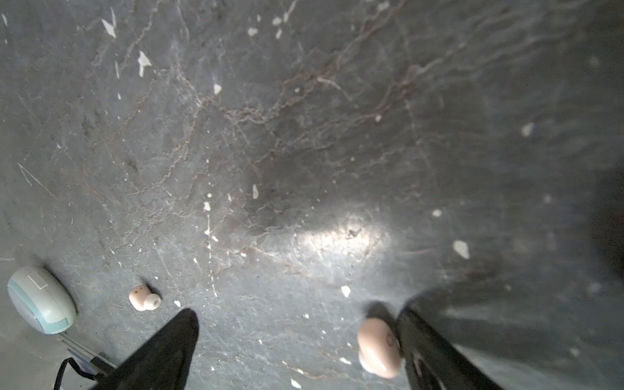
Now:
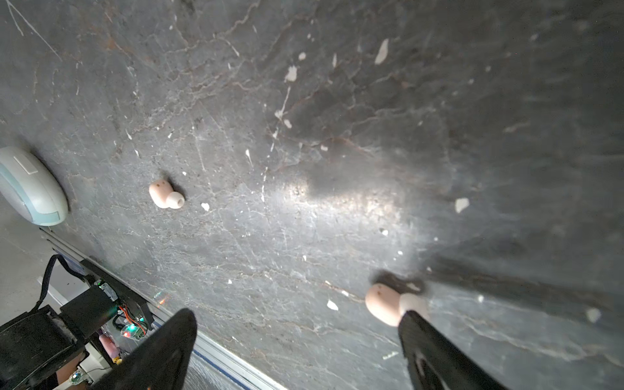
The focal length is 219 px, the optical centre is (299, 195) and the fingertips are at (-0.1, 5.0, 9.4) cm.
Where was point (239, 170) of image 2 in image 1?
[193, 273]
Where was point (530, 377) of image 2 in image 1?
out of view
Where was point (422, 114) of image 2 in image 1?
[294, 229]
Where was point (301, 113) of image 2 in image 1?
[221, 231]
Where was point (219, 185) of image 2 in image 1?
[182, 286]
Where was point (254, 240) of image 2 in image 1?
[220, 330]
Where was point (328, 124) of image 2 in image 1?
[240, 238]
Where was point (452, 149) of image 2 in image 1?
[322, 251]
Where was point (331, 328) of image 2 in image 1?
out of view
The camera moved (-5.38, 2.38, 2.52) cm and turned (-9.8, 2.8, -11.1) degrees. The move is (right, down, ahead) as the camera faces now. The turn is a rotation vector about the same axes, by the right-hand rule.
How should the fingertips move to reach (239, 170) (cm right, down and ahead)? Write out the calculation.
In image 1: (193, 273)
Lens distortion: small
Without the rotation = (193, 273) rotated by (9.8, -2.8, 11.1) degrees = (174, 212)
Parallax in x = 174 - 239 = -65 px
Pixels from centre = 174 - 299 = -125 px
Depth = (focal length * move right - pixels from centre * move ahead) / parallax = (219 * (-5.38) - (-125) * 2.52) / (-65) = (-1178.22 - (-315)) / (-65) = -863.22 / (-65) = 13.3 cm
Right of the camera = (x - centre x) * depth / focal length = (239 - 299) * 13.3 / 219 = -3.6 cm
Down from the camera = (y - centre y) * depth / focal length = (170 - 195) * 13.3 / 219 = -1.5 cm
Offset = (right, down, depth) - fingertips = (-3.6, -1.5, 13.3) - (-0.1, 5.0, 9.4) = (-3.5, -6.5, 3.9) cm
Between the fingers? no
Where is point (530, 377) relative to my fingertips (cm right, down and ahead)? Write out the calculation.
In image 1: out of view, so can't triangulate
Depth by eye ~ 10.2 cm
Right of the camera ~ 10.9 cm
Down from the camera ~ 7.9 cm
Offset = (right, down, depth) - fingertips = (10.9, 7.9, 10.2) - (-0.1, 5.0, 9.4) = (11.0, 2.9, 0.8) cm
Between the fingers? no
